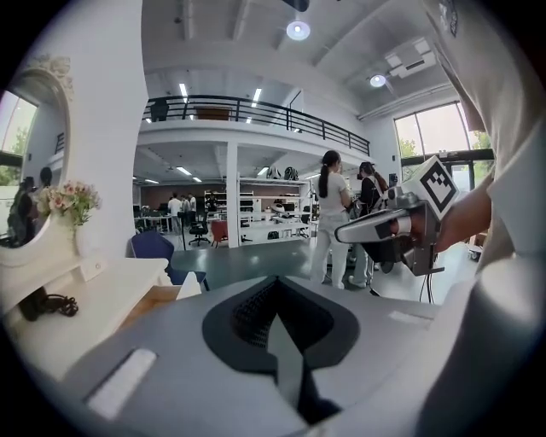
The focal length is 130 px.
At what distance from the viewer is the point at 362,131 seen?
3.983 meters

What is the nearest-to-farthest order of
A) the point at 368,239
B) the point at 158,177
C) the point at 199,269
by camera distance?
the point at 368,239 < the point at 199,269 < the point at 158,177

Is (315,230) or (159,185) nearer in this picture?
(315,230)

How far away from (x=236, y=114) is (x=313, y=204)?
10.305ft

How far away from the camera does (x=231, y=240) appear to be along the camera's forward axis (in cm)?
271.4

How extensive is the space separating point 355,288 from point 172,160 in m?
5.304

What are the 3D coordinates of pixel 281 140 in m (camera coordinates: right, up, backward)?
(0.159, 1.758, -2.748)

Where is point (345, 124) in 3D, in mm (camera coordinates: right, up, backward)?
(2513, 3262, -3670)

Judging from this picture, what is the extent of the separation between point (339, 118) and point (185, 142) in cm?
467.4

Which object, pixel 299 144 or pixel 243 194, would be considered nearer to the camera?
pixel 299 144

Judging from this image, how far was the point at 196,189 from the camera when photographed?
485.9 cm

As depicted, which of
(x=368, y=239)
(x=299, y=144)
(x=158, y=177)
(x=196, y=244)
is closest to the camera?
(x=368, y=239)

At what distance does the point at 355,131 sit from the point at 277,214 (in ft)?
14.261

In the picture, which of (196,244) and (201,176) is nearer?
(196,244)

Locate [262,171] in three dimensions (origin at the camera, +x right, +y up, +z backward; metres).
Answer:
(-0.463, 1.630, -4.530)

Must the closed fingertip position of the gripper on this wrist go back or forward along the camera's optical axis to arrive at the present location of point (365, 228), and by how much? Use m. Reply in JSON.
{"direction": "forward", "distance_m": 0.033}

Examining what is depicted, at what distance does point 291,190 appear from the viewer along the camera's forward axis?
4924 mm

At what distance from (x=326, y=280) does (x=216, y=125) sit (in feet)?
11.151

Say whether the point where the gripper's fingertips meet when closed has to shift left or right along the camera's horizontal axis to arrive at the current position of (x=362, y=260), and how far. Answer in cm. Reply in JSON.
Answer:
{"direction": "right", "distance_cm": 105.8}

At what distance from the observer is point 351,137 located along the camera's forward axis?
12.160 ft

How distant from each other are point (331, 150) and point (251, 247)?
2574mm

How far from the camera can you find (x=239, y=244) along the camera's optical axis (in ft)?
9.317

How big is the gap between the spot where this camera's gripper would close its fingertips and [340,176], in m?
1.269

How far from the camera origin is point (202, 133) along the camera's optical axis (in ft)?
7.149

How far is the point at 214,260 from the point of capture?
2.213 metres

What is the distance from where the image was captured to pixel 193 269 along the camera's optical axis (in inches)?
72.37

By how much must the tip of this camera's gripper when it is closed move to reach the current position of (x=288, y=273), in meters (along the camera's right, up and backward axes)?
(0.200, -0.823, -1.744)
